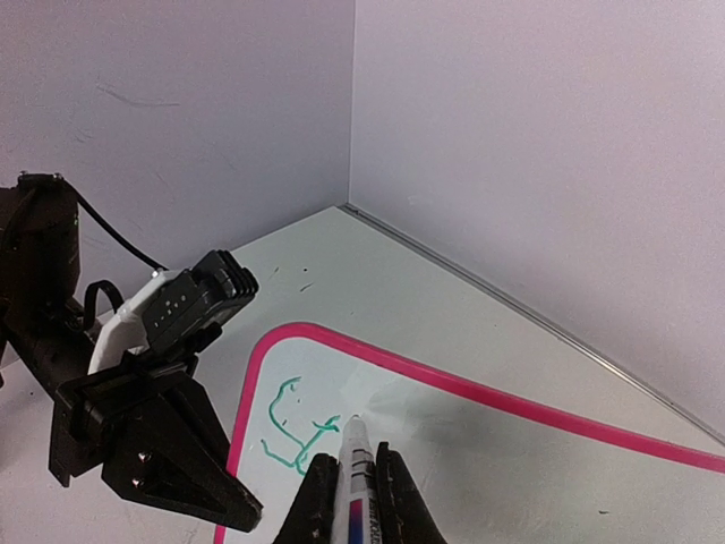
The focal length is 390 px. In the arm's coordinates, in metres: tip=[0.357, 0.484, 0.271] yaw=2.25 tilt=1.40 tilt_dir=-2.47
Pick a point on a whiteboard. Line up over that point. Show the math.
Whiteboard: pixel (510, 469)
Spot straight below the gripper: (363, 468)
Error right in the picture ≈ 0.060 m
Error up in the picture ≈ 0.015 m
Picture right, in the arm's axes = (cos(yaw), sin(yaw)) = (cos(2.25), sin(2.25)) = (-0.628, 0.778)
Picture up, in the arm's axes = (-sin(yaw), cos(yaw)) = (-0.778, -0.628)
Move = error right · picture right + error up · picture up = 0.060 · (-0.628, 0.778) + 0.015 · (-0.778, -0.628) = (-0.049, 0.037) m
Goal = tip + move = (0.357, 0.484) + (-0.049, 0.037) = (0.308, 0.521) m
Distance to move = √((-0.049)² + 0.037²) = 0.061 m
Lined up before moving (within 0.02 m)? 0.061 ≥ 0.02, so no
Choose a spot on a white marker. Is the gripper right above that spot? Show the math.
White marker: pixel (356, 524)
Spot straight below the gripper: (363, 468)
Error right in the picture ≈ -0.003 m
Error up in the picture ≈ -0.023 m
Picture right, in the arm's axes = (cos(yaw), sin(yaw)) = (cos(2.25), sin(2.25)) = (-0.628, 0.778)
Picture up, in the arm's axes = (-sin(yaw), cos(yaw)) = (-0.778, -0.628)
Move = error right · picture right + error up · picture up = -0.003 · (-0.628, 0.778) + (-0.023) · (-0.778, -0.628) = (0.020, 0.012) m
Goal = tip + move = (0.357, 0.484) + (0.020, 0.012) = (0.377, 0.496) m
Distance to move = √(0.020² + 0.012²) = 0.023 m
Lined up (within 0.02 m)? 0.023 ≥ 0.02, so no
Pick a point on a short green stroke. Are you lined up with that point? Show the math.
Short green stroke: pixel (290, 384)
Spot straight below the gripper: (363, 468)
Error right in the picture ≈ -0.028 m
Error up in the picture ≈ 0.057 m
Picture right, in the arm's axes = (cos(yaw), sin(yaw)) = (cos(2.25), sin(2.25)) = (-0.628, 0.778)
Picture up, in the arm's axes = (-sin(yaw), cos(yaw)) = (-0.778, -0.628)
Move = error right · picture right + error up · picture up = -0.028 · (-0.628, 0.778) + 0.057 · (-0.778, -0.628) = (-0.027, -0.058) m
Goal = tip + move = (0.357, 0.484) + (-0.027, -0.058) = (0.330, 0.426) m
Distance to move = √((-0.027)² + (-0.058)²) = 0.064 m
Lined up (within 0.02 m)? 0.064 ≥ 0.02, so no
